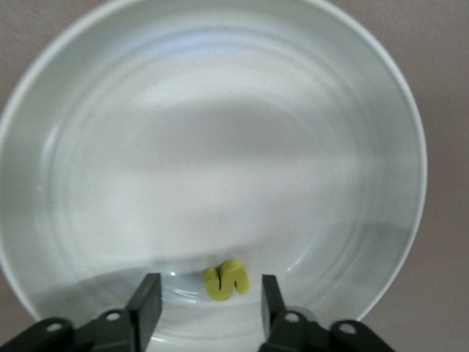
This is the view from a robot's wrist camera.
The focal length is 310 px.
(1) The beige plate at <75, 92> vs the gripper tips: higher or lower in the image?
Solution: higher
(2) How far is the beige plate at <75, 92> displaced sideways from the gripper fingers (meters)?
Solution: 0.055 metres left
